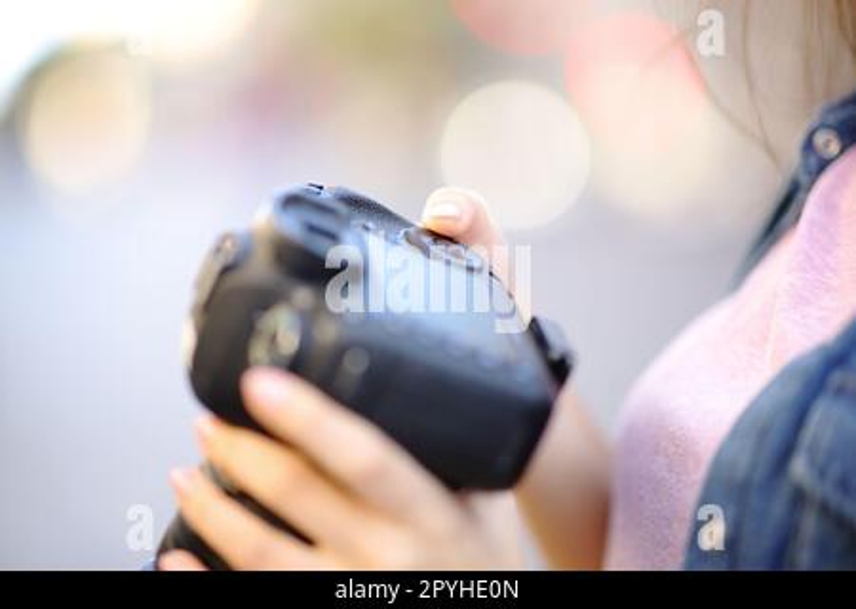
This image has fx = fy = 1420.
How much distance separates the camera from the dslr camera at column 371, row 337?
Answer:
Estimated at 18.9 in.
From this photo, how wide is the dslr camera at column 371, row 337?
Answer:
5.1 in or so.
